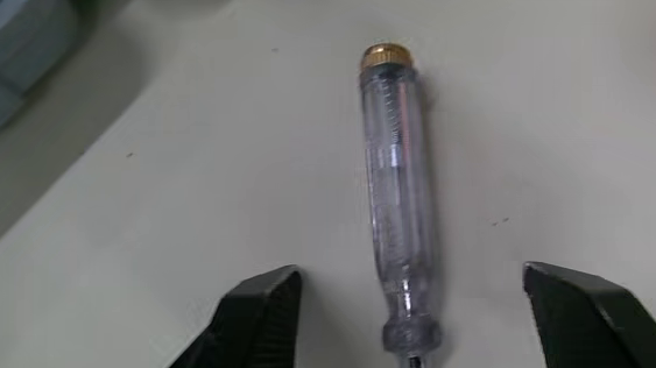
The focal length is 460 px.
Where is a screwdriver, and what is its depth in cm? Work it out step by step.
Location: (402, 225)
Edge pixels: (382, 284), (434, 280)
Apparent size = √((434 − 382)² + (284 − 280)²) = 52 px
True size ≈ 1.2 cm
Distance from the camera = focal length × true size / apparent size = 460 × 1.2 / 52 = 10.6 cm
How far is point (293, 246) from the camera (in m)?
0.104
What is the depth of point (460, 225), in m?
0.105
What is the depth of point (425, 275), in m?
0.099
